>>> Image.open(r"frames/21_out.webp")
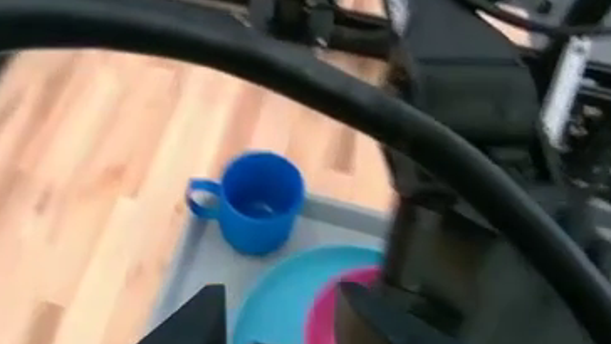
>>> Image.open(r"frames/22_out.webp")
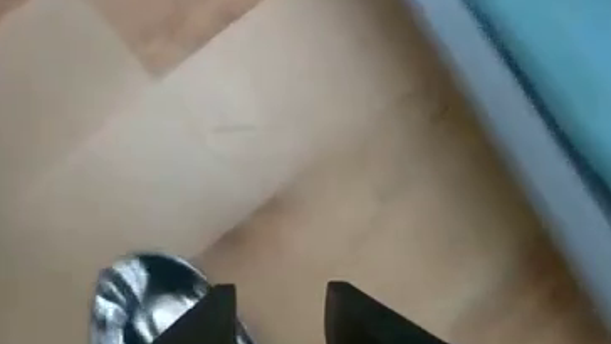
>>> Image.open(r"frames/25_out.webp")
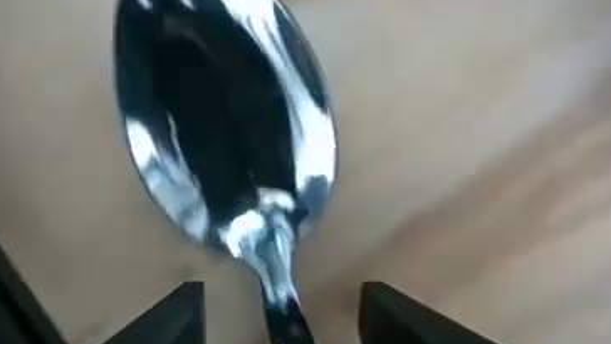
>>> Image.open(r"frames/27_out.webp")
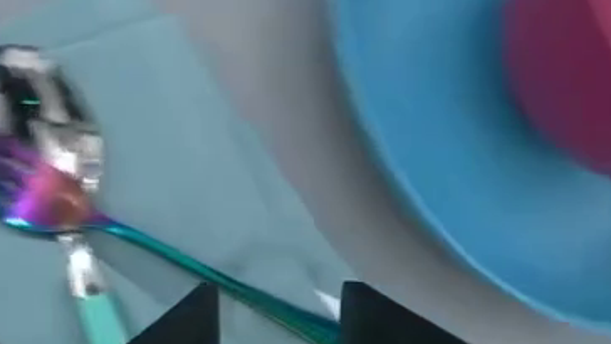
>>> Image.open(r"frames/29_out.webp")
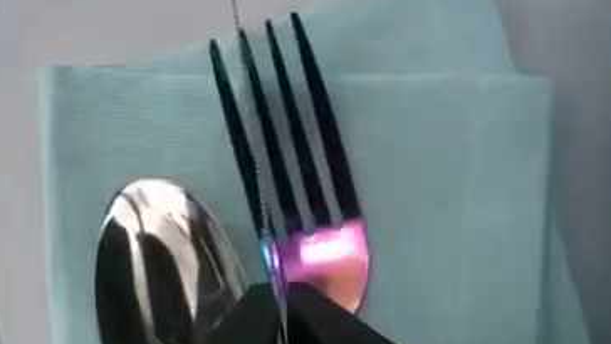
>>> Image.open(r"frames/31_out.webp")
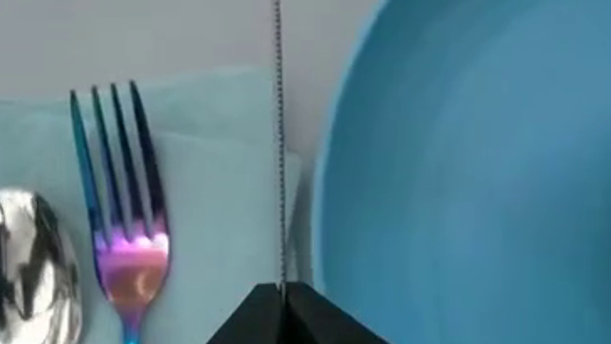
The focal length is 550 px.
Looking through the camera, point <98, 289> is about 15.6cm away.
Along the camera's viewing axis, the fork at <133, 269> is 15.6cm out.
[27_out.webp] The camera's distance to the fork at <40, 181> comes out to 16.9cm.
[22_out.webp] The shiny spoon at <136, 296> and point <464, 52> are 9.6cm apart.
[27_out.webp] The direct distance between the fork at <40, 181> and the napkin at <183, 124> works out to 5.6cm.
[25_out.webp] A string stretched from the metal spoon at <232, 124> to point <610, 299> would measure 8.2cm.
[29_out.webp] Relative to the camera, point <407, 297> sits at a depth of 11.9cm.
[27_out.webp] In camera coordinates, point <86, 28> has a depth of 19.5cm.
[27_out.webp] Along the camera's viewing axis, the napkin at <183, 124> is 20.1cm out.
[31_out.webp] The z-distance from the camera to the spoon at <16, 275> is 14.9cm.
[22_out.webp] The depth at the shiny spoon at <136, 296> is 11.6cm.
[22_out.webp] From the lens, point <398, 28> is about 15.1cm away.
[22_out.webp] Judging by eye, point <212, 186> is 13.9cm from the camera.
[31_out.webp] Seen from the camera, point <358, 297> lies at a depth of 14.1cm.
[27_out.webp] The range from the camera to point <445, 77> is 25.7cm.
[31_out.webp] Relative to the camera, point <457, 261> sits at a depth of 15.7cm.
